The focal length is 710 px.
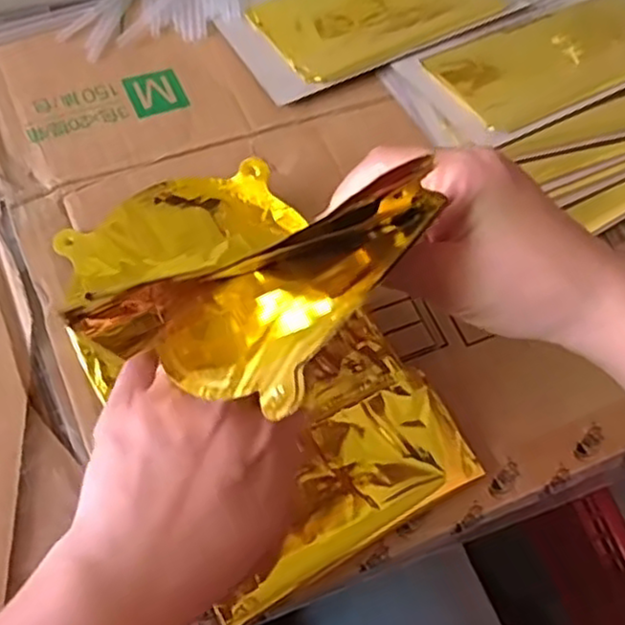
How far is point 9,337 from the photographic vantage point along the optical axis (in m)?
0.347

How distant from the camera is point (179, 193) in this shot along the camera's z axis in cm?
38.3

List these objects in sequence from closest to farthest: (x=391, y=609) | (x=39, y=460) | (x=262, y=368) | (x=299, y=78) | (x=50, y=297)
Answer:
(x=262, y=368), (x=39, y=460), (x=50, y=297), (x=299, y=78), (x=391, y=609)

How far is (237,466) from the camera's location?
264 millimetres

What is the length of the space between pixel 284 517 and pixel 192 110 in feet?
0.844

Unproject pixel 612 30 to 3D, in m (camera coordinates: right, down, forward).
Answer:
(0.191, -0.182, 0.484)

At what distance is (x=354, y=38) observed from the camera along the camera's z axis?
1.512ft

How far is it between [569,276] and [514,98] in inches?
7.61

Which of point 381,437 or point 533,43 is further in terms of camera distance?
point 533,43

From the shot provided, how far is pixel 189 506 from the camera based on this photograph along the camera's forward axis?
255mm

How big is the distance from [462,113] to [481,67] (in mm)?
40

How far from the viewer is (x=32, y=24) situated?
43.9 cm

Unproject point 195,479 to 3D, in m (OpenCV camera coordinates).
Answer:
(-0.043, 0.061, 0.258)

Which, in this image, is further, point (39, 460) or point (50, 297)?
point (50, 297)

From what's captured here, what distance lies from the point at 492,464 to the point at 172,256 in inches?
7.74

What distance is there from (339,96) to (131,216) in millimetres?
155

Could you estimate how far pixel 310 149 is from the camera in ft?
1.405

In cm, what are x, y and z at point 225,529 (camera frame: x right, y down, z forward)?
(-3.3, 8.2, 26.4)

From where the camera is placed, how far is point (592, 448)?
1.252 feet

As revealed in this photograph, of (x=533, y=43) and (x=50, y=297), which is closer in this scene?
(x=50, y=297)

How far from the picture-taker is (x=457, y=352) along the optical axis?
374 millimetres

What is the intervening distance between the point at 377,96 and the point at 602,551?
0.480 meters

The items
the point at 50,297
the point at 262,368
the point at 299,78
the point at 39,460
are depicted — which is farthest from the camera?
the point at 299,78
